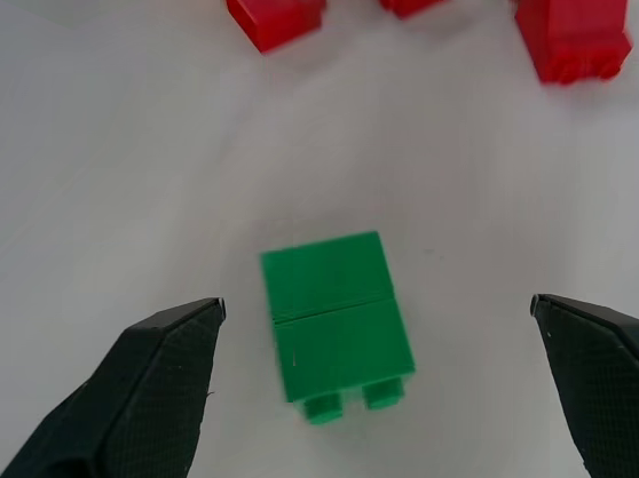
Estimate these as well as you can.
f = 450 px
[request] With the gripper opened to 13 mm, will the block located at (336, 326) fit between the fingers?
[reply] nope
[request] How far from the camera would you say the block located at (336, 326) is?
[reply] 11.0 cm
